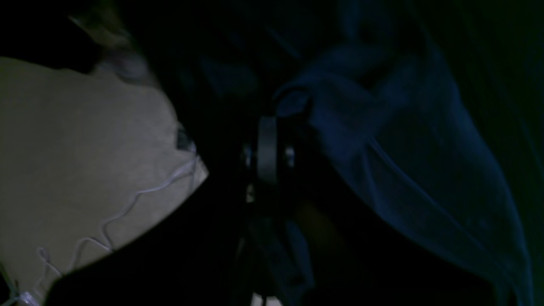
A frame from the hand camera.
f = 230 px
**How far does the spot at pixel column 23, row 83 lie from the point of view of this shot? Answer in a sentence.**
The z-distance from the camera to the spot at pixel column 23, row 83 is 97.7 cm.

**How far apart, point to point, are the spot at pixel column 23, row 83 and the spot at pixel column 120, row 114? Answer in a sentence.**
The distance of the spot at pixel column 23, row 83 from the spot at pixel column 120, row 114 is about 46.2 cm.

**Is the spot at pixel column 516, row 211 located more distant from the camera compared to the spot at pixel column 120, row 114? (Y/N)**
N

**distance camera the spot at pixel column 90, row 173
Answer in a sentence.**
The spot at pixel column 90, row 173 lies at roughly 99.3 cm from the camera.

**Find out if the spot at pixel column 21, row 177 is farther than 50 cm from the camera
(Y/N)**
Y

**Estimate how far from the lens the spot at pixel column 451, row 144 is. Answer in a sentence.**
From the lens, the spot at pixel column 451, row 144 is about 17.9 cm away.

**What is the distance between the camera and the spot at pixel column 130, row 166? Answer in a sentence.**
The scene depth at the spot at pixel column 130, row 166 is 97.5 cm.

